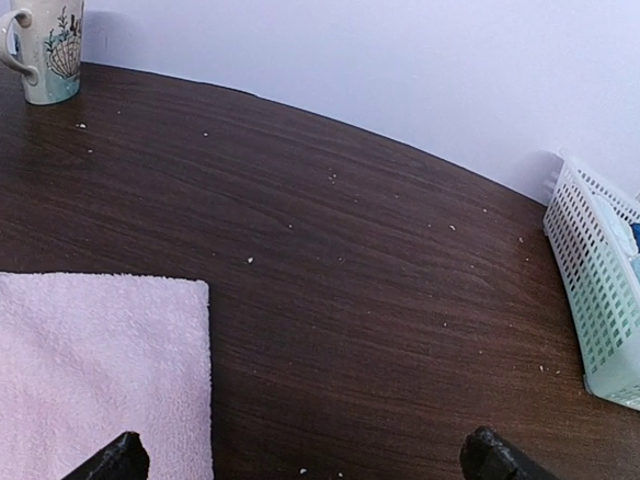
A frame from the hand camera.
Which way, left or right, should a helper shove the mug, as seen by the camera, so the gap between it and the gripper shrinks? right
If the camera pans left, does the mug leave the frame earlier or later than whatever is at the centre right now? later
